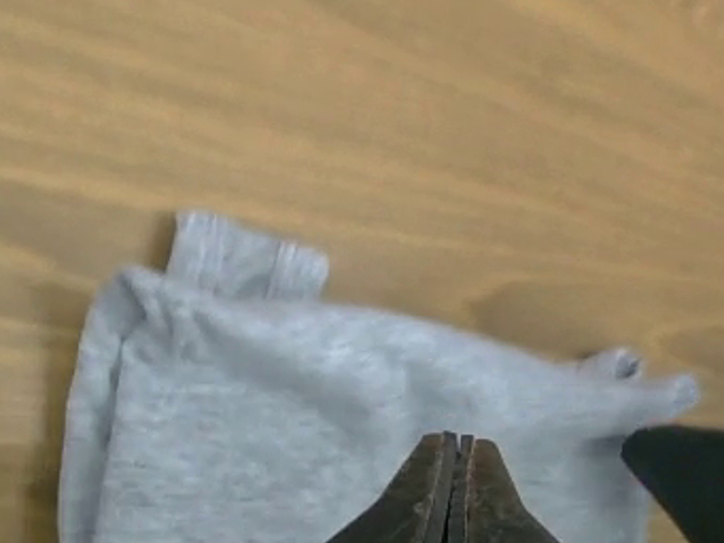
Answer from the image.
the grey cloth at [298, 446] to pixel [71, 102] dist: 11.4 cm.
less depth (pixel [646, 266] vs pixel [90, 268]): Pixel [90, 268].
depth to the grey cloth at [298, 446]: 24.9 cm.
